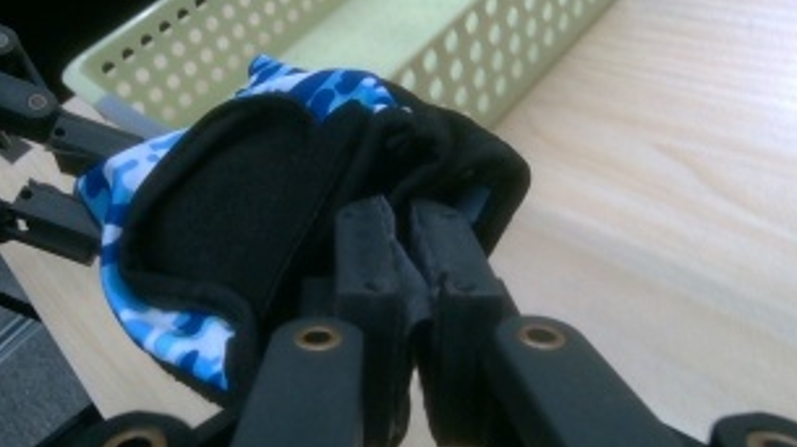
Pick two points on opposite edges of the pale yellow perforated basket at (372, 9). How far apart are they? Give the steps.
Real span ≈ 28.3 cm
Edge pixels: (144, 11), (606, 7)
Span in the image = √((606 − 144)² + (11 − 7)²) = 462 px
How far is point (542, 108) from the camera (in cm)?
30.6
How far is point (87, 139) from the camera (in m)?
0.16
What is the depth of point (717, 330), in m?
0.20
